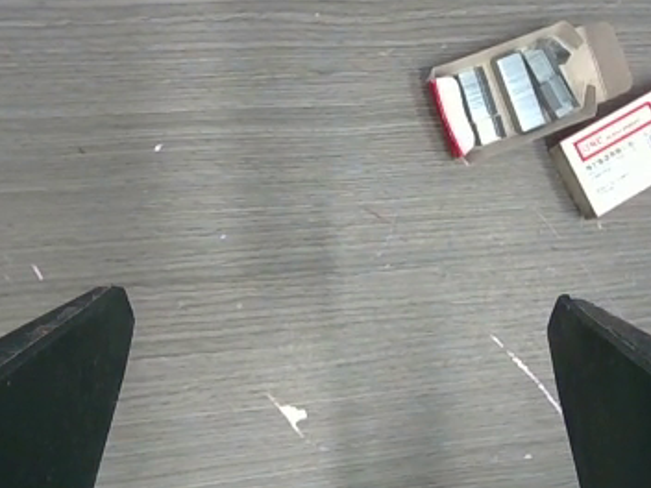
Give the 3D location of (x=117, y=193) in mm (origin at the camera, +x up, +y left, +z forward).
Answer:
(21, 85, 299)

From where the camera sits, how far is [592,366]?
0.403 feet

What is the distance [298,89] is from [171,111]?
54 mm

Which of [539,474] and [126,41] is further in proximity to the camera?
[539,474]

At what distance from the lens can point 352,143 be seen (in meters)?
0.315

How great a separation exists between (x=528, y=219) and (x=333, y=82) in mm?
108

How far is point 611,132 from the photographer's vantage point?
0.318 m

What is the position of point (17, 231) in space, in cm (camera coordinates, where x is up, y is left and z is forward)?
(0.5, 12.3, 29.4)

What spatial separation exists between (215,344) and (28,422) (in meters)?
0.206

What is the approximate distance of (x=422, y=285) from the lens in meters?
0.324

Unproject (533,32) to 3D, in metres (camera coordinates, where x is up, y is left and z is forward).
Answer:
(0.097, -0.095, 0.327)

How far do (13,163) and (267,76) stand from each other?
0.108m

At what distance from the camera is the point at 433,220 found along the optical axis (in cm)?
32.3

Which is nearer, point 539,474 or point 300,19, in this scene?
point 300,19

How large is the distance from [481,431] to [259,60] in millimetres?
193

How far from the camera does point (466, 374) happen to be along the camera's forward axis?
12.99 inches

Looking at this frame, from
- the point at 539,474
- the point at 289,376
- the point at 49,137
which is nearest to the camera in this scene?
the point at 49,137

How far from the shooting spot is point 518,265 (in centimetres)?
33.1

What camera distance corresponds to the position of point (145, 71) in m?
0.299

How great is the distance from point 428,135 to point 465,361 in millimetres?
103

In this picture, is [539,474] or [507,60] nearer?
[507,60]

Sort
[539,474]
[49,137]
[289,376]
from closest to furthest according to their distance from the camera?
[49,137], [289,376], [539,474]

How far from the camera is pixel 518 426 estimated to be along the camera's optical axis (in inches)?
13.22
